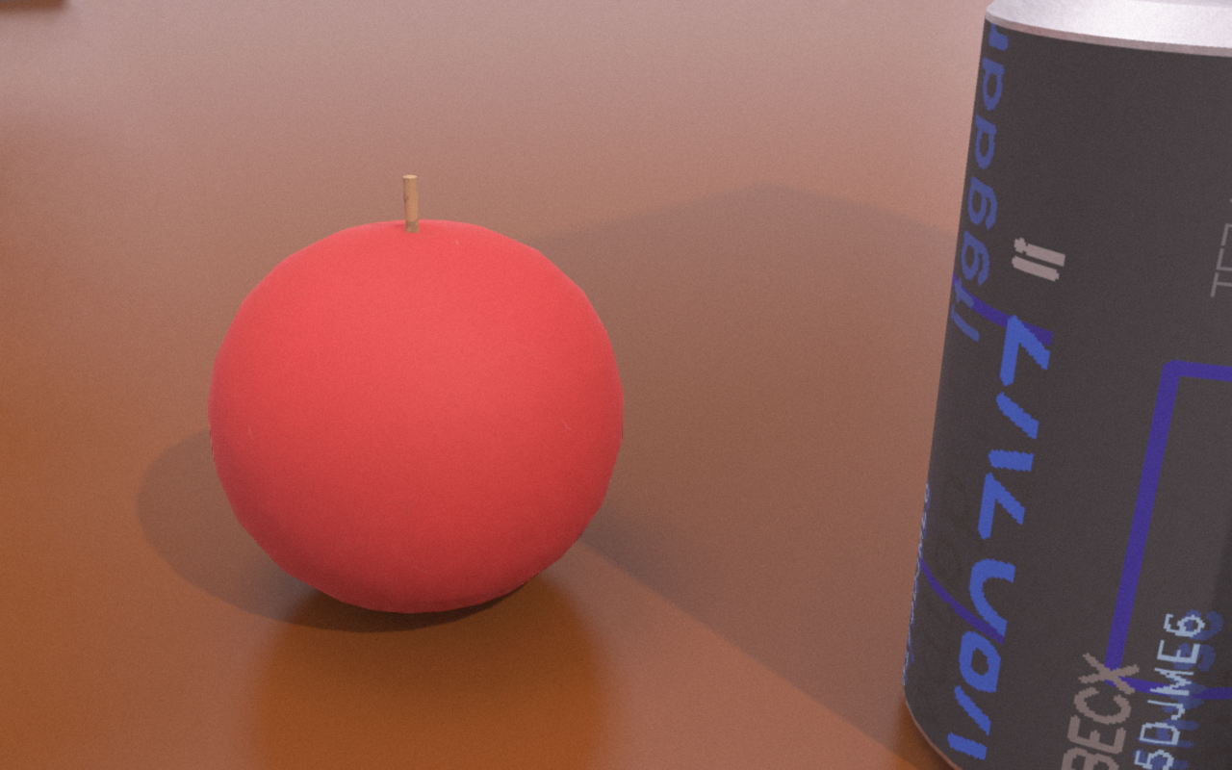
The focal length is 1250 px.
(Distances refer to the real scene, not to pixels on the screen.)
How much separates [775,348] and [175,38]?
0.800m

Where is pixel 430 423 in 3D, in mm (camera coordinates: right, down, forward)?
(-31, 6, 206)

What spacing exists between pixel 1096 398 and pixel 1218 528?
0.076ft

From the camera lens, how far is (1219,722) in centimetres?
17.6

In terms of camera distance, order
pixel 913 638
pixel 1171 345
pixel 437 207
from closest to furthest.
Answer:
pixel 1171 345 < pixel 913 638 < pixel 437 207

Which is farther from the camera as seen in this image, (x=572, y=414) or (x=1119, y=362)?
(x=572, y=414)

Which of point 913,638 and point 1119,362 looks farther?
point 913,638

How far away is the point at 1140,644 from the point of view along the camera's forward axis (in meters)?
0.173

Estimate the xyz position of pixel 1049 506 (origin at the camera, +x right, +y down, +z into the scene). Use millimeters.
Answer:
(60, 17, 174)

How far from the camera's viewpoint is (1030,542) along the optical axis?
177mm

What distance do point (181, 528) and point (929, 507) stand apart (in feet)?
0.538

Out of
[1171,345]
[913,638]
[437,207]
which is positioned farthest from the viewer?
[437,207]

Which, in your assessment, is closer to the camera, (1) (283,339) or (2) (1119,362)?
(2) (1119,362)

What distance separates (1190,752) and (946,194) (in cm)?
42.2

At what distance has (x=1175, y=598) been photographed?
169mm

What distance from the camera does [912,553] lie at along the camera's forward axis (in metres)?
0.270

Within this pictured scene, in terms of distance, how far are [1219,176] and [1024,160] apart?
2.5cm

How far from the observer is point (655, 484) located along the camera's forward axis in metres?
0.298

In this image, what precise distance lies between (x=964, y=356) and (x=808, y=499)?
0.113 m

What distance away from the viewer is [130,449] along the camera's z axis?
31.1 centimetres

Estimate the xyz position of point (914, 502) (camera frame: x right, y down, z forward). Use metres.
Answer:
(0.070, 0.027, 0.292)

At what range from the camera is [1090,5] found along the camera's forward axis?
15.6 centimetres

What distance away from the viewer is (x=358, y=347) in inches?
8.20
